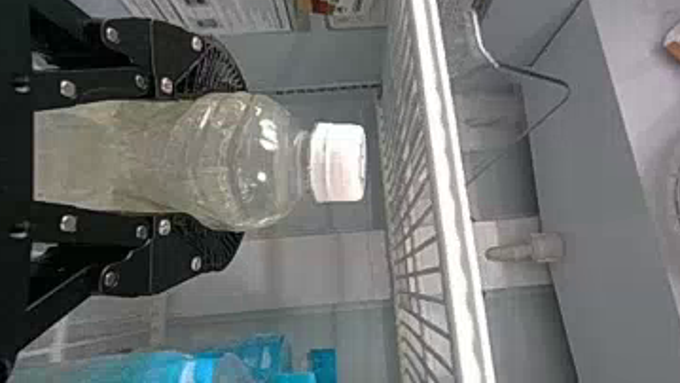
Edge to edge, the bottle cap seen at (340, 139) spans 1.8 centimetres.
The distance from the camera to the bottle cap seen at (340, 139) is 14.3 centimetres.
